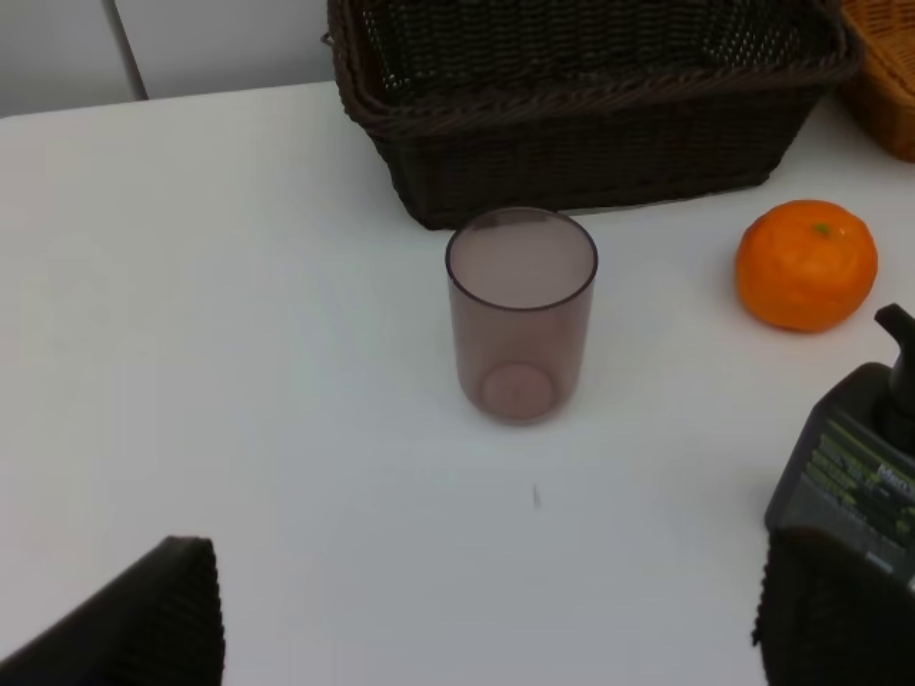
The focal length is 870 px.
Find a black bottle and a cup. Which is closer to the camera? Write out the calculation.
Black bottle: pixel (858, 472), depth: about 33.8 cm
Cup: pixel (522, 313), depth: about 37.6 cm
Compare the depths: 33.8 < 37.6
Closer to the camera: black bottle
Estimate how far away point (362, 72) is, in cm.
51.8
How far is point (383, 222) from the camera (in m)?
0.564
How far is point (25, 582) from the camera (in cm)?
41.0
